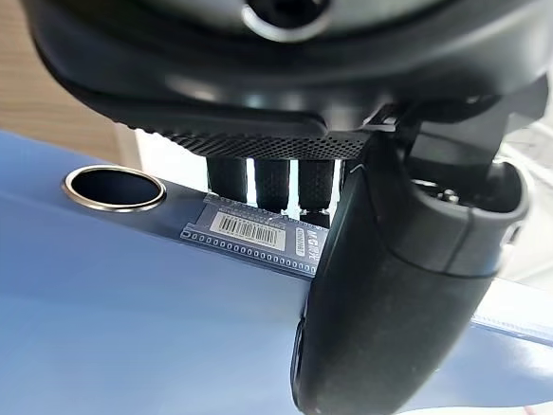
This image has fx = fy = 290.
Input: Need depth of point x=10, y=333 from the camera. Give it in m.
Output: 0.12
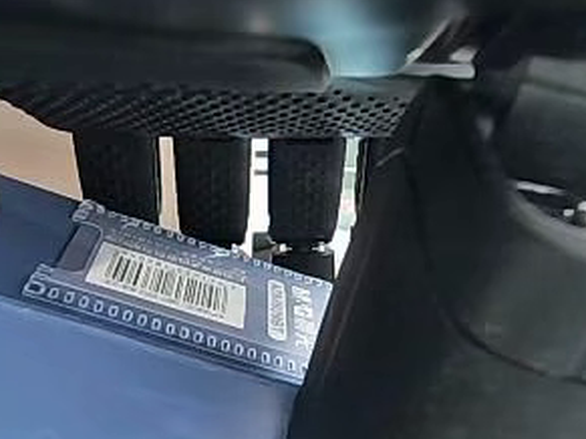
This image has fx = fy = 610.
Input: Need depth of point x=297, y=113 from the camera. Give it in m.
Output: 0.10
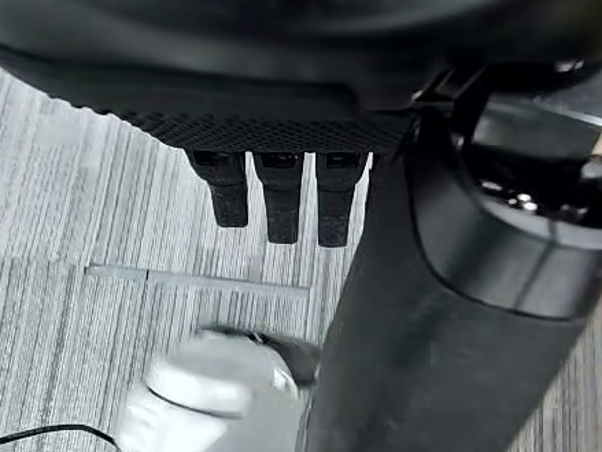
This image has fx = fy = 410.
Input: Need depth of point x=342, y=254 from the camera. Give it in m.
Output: 0.63
